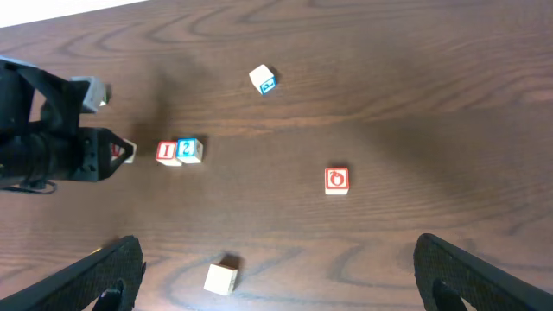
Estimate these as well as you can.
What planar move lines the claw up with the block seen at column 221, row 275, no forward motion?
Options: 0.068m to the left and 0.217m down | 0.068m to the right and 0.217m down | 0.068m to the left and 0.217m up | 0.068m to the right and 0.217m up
0.068m to the left and 0.217m down
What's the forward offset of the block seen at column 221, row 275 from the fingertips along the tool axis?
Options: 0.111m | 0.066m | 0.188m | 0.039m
0.188m
